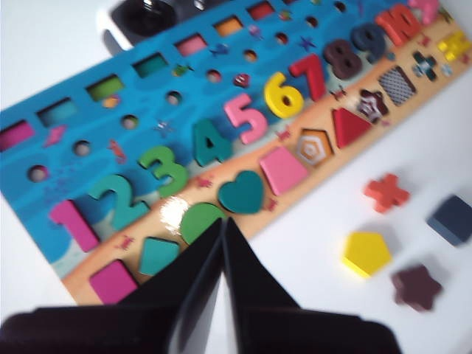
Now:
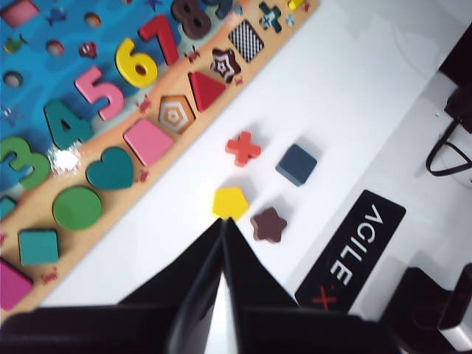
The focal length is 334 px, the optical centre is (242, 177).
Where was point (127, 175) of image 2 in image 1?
[256, 201]
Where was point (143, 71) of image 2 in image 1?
[289, 102]
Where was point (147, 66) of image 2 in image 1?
[293, 98]
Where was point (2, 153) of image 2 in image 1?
[149, 159]
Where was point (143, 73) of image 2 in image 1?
[289, 104]
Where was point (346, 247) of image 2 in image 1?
out of view
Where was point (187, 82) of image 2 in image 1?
[329, 119]
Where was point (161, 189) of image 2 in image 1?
[288, 223]
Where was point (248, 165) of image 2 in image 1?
[391, 213]
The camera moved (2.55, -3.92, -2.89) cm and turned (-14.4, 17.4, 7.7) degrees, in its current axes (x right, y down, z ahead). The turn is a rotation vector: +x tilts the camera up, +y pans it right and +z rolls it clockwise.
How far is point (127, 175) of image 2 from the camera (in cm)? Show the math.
In image 1: (256, 201)
Lens distortion: small
With the camera's turn undone = (256, 201) rotated by (14.4, -17.4, -7.7) degrees = (149, 120)
Shift in y = 120 − 175 = -55 px
Pixels from centre = 120 − 177 = -57 px
Depth = (focal length × move down − pixels from centre × move ahead) ÷ shift = (334 × (-3.92) − (-57) × (-2.89)) ÷ (-55) = (-1309.28 − 164.73) ÷ (-55) = -1474.01 ÷ (-55) = 26.8 cm
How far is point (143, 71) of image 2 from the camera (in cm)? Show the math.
In image 1: (289, 102)
Lens distortion: small
With the camera's turn undone = (289, 102) rotated by (14.4, -17.4, -7.7) degrees = (168, 6)
Shift in y = 6 − 71 = -65 px
Pixels from centre = 6 − 177 = -171 px
Depth = (focal length × move down − pixels from centre × move ahead) ÷ shift = (334 × (-3.92) − (-171) × (-2.89)) ÷ (-65) = (-1309.28 − 494.19) ÷ (-65) = -1803.47 ÷ (-65) = 27.7 cm
